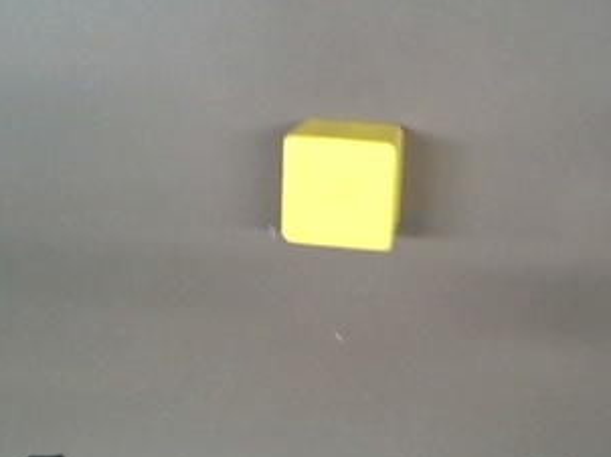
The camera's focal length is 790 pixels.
Roughly how far is the spot at (15, 354) from the spot at (233, 362) in the actual scene in centimetres?
13.0 cm.
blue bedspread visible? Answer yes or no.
No.
For this image, determine the depth of the spot at (235, 197). (Unit: centimetres)
41.0 cm.
